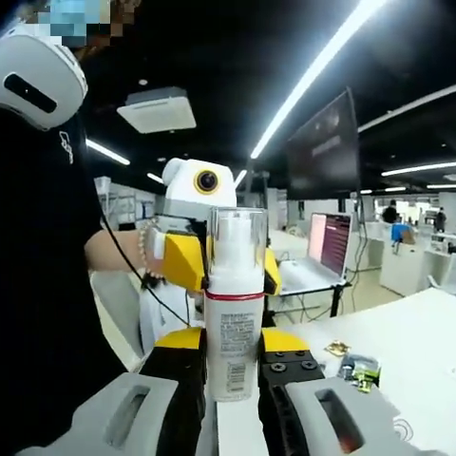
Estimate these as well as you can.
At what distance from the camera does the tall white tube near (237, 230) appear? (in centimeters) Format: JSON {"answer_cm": 8.7}
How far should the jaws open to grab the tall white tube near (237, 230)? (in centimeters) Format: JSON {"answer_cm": 2.8}
